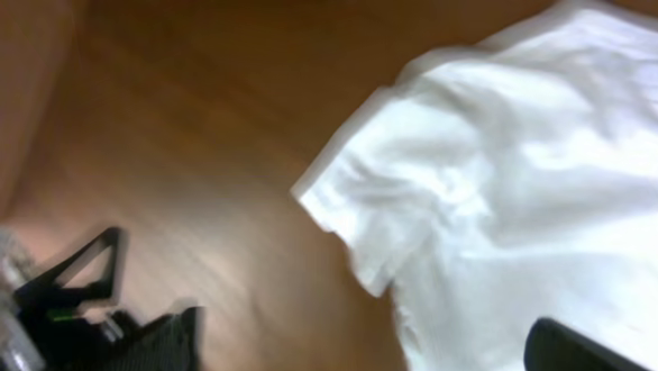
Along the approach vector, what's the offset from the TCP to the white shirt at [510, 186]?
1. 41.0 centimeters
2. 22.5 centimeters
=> 2. 22.5 centimeters
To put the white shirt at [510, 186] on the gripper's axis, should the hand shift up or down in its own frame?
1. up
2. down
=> 2. down
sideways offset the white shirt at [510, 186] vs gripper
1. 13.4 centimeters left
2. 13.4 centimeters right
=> 2. 13.4 centimeters right
